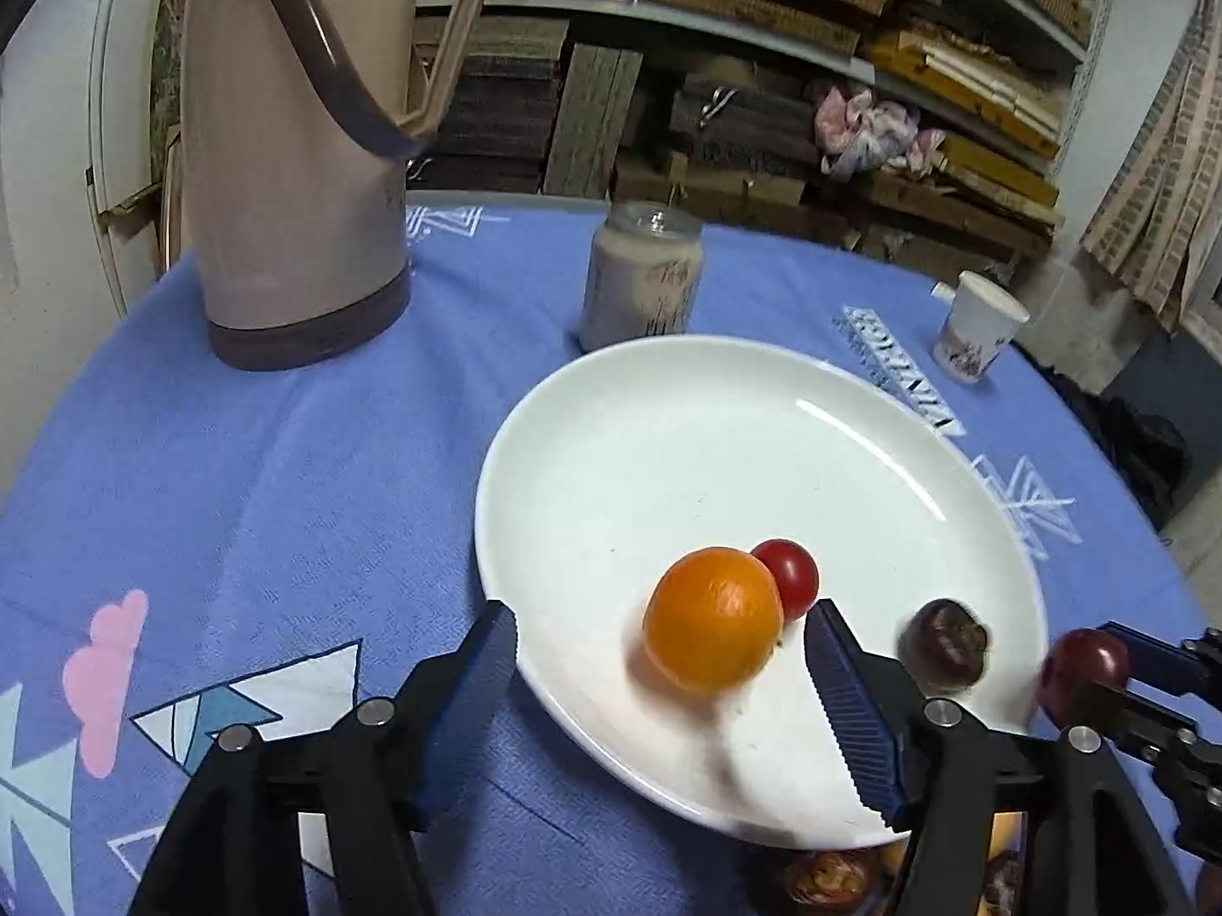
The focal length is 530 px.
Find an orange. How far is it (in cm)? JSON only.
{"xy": [711, 621], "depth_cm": 14.3}
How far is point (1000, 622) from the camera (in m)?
0.204
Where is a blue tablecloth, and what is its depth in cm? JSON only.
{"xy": [233, 490], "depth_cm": 18.9}
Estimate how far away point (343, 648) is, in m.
0.159
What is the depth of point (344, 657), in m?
0.157
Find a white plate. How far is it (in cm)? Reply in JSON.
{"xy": [703, 438], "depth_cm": 26.7}
